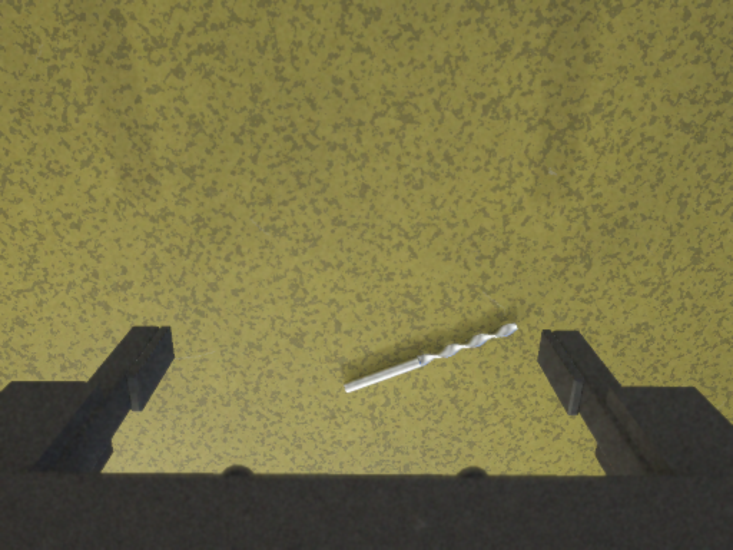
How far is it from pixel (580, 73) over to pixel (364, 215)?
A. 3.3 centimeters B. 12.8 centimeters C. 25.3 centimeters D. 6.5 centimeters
D.
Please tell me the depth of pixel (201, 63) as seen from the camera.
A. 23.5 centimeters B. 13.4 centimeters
B.
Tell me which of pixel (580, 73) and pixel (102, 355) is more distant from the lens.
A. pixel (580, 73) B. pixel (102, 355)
B.
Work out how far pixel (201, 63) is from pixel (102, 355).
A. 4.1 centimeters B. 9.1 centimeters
B.
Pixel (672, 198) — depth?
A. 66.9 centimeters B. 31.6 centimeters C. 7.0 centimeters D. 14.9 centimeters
D.
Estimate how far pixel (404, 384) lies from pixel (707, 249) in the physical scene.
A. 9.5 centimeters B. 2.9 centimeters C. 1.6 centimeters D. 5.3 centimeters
A.
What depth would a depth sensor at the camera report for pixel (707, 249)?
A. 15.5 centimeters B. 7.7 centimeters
A.
